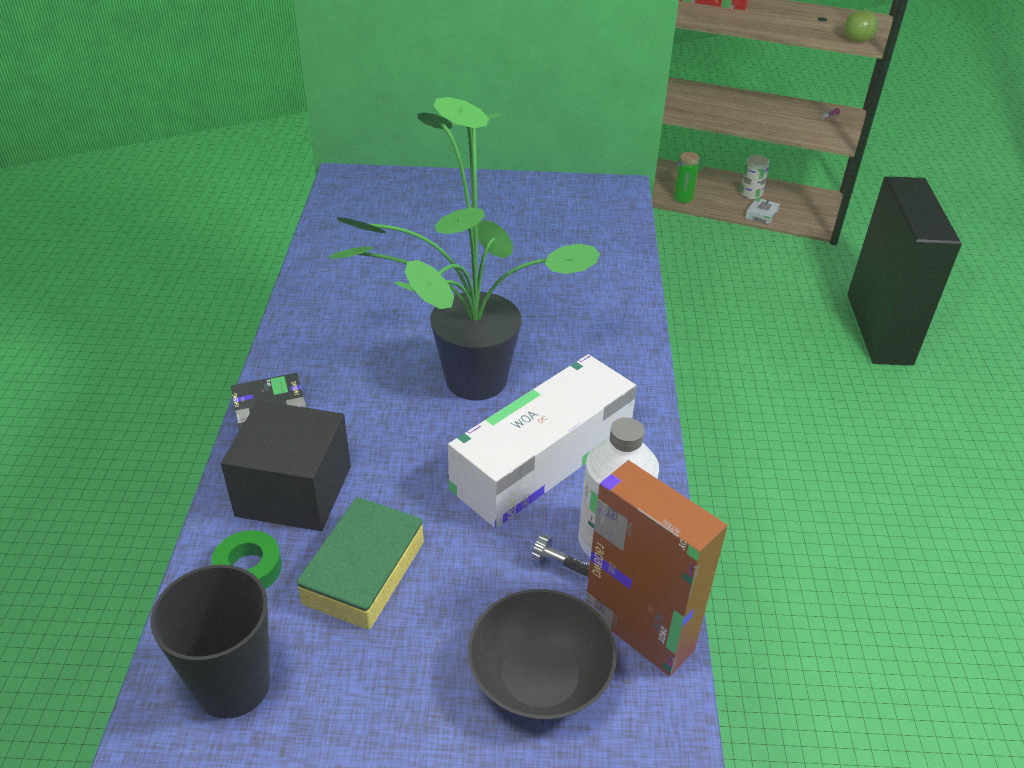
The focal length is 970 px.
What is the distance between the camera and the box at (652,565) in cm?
77.9
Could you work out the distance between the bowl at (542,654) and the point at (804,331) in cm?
175.3
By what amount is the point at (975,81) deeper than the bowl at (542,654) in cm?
269.0
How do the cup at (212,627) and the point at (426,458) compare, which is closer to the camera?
cup at (212,627)
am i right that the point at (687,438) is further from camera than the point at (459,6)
Yep
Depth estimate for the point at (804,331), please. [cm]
241.4
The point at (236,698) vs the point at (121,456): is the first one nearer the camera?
Yep
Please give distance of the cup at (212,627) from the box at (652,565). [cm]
37.5
